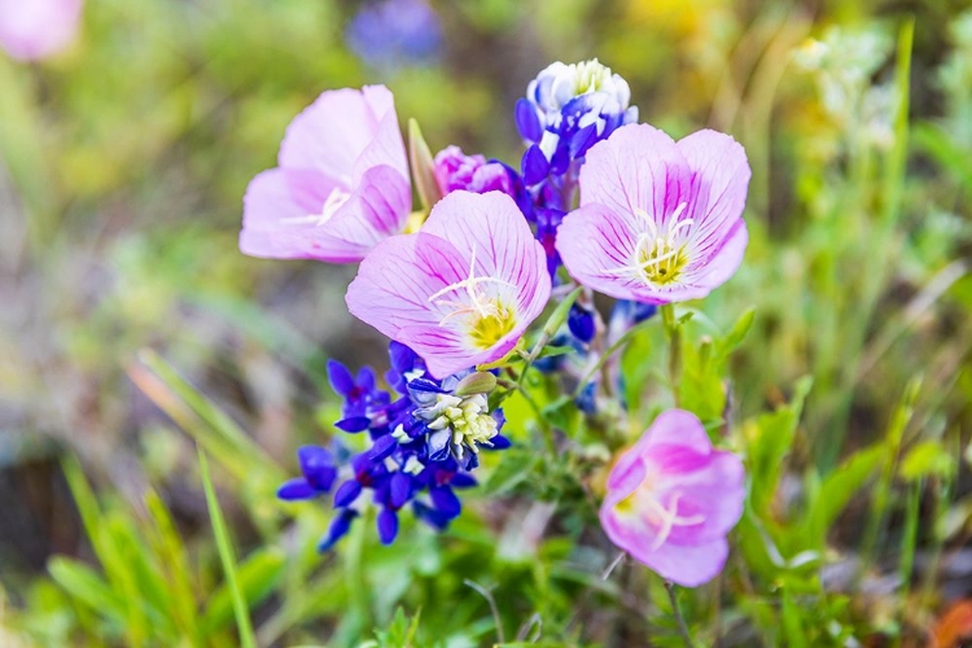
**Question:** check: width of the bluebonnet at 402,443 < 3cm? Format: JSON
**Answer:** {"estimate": false}

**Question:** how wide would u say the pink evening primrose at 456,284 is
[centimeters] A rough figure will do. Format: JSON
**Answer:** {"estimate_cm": 5}

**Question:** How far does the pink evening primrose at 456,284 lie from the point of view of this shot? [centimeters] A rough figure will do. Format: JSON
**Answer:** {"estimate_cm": 36}

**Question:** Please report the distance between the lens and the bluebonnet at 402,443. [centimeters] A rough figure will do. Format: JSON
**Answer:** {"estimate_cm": 36}

